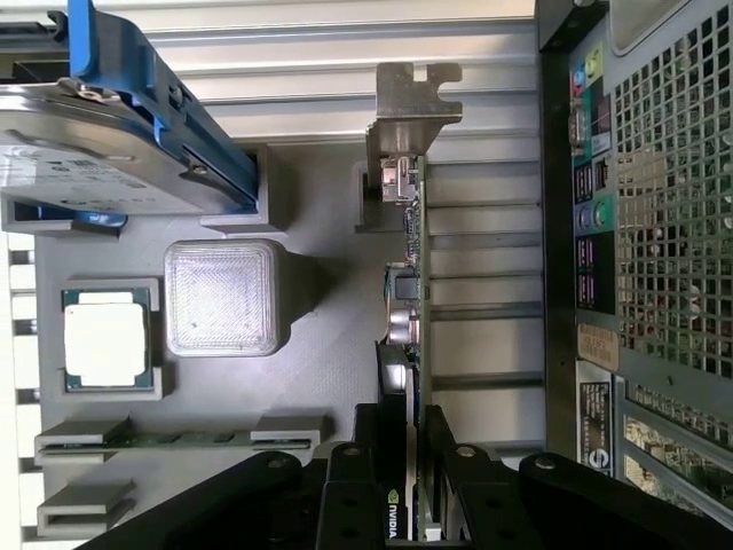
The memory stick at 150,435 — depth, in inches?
9.6 in

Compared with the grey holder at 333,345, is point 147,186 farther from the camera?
No

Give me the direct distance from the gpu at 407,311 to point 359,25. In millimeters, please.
178 mm

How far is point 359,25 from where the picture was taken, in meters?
0.252 m

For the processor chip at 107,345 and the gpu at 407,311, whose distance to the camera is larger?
The processor chip

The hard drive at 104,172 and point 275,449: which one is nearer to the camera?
The hard drive at 104,172

